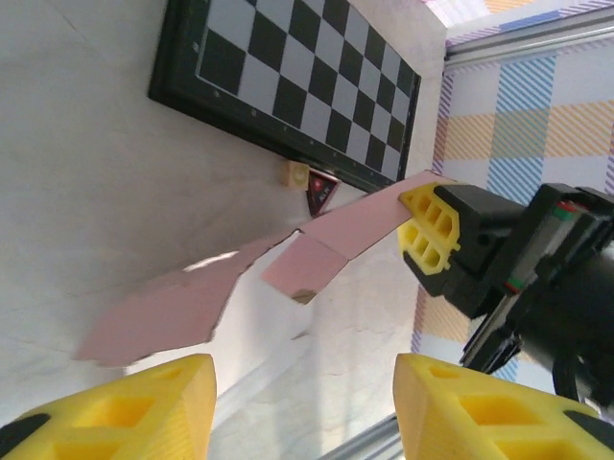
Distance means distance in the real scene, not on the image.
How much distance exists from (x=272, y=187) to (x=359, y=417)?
0.405m

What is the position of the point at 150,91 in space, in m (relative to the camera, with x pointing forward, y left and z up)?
(0.300, 0.121, 0.112)

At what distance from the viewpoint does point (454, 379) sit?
0.074m

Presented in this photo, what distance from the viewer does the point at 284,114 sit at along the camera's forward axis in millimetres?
357

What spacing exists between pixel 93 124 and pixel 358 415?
0.540 meters

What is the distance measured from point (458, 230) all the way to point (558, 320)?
0.186ft

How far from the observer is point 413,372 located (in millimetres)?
78

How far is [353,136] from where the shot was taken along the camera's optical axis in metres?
0.440

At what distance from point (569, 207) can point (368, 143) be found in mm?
335

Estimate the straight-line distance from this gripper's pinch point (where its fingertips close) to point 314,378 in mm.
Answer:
434

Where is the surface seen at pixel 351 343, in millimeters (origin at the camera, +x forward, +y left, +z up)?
(553, -74, -165)

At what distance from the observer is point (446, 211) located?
7.62 inches

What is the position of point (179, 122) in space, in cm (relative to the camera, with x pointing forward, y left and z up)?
(32.4, 10.5, 9.4)

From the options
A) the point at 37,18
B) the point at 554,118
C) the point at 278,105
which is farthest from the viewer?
the point at 554,118

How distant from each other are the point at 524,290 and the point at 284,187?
0.971 feet

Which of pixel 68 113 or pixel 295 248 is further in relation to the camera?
pixel 68 113

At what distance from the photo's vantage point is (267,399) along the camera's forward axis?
1.430 ft

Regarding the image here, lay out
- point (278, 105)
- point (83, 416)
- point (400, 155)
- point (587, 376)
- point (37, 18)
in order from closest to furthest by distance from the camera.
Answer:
point (83, 416) → point (587, 376) → point (37, 18) → point (278, 105) → point (400, 155)

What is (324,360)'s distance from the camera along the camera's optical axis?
0.509m

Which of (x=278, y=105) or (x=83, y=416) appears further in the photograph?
(x=278, y=105)

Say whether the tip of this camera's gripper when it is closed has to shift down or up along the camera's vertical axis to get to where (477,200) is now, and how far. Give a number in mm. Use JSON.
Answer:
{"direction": "up", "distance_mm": 51}

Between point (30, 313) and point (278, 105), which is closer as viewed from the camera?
point (30, 313)

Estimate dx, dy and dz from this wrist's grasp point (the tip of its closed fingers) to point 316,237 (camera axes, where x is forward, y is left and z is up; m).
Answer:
(0.078, -0.006, 0.033)

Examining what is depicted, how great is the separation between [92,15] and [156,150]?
10.3 cm

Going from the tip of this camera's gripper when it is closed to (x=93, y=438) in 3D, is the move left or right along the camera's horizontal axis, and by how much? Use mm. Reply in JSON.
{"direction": "left", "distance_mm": 33}

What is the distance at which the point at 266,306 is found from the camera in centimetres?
42.0

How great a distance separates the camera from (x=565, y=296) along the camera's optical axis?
0.150 metres
